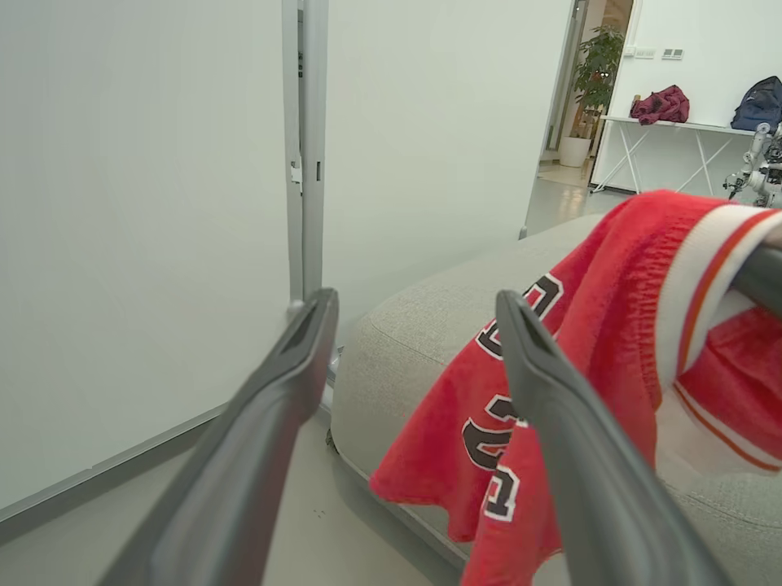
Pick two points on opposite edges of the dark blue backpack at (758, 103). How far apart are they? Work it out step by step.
Actual span ~ 37.2 cm
Edge pixels: (755, 130), (762, 79)
Apparent span = sqrt((762 - 755)**2 + (130 - 79)**2) = 51 px
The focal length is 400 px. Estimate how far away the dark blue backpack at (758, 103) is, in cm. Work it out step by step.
Depth = focal length * actual span / apparent span = 400 * 37.2 / 51 = 291.8 cm
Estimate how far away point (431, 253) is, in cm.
109.8
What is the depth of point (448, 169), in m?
1.033
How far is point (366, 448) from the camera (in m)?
0.549
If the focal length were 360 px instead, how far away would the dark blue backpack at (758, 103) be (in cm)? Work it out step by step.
Depth = focal length * actual span / apparent span = 360 * 37.2 / 51 = 262.6 cm
